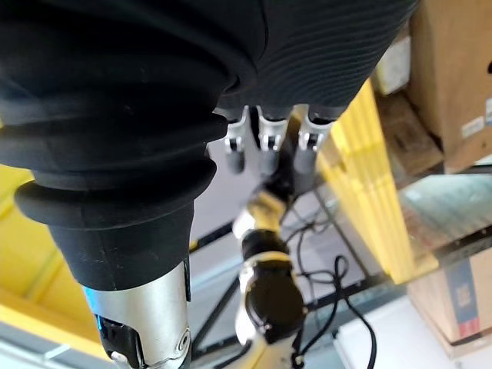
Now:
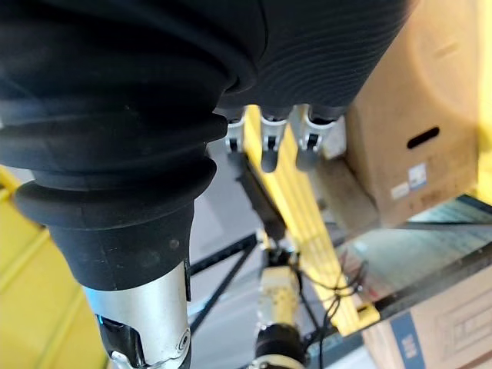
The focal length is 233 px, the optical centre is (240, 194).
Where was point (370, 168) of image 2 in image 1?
[438, 101]
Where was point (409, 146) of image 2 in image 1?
[489, 70]
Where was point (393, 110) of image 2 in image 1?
[474, 23]
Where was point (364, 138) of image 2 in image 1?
[435, 62]
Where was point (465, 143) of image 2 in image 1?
out of view
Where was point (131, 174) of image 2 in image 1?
on the gripper
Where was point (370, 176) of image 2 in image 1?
[437, 110]
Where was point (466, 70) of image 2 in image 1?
out of view
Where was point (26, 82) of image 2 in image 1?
on the gripper
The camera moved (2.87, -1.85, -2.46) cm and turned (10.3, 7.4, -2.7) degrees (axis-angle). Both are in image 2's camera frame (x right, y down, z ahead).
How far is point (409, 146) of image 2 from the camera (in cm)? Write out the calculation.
Same point in image 1: (489, 70)
Lens distortion: too large to triangulate
Depth by eye ≈ 57.3 cm
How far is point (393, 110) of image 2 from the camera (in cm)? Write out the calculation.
Same point in image 1: (474, 23)
Lens distortion: too large to triangulate
Depth by eye ≈ 52.0 cm
